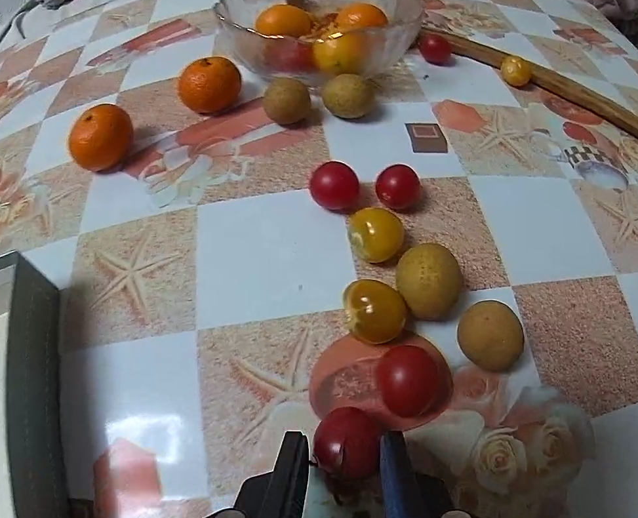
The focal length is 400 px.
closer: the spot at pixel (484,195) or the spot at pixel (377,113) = spot at pixel (484,195)
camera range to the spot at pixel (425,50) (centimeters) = 24.9
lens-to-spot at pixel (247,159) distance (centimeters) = 20.4
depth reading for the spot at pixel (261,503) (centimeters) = 8.0
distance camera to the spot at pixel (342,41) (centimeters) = 19.5
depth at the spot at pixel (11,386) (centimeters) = 10.9
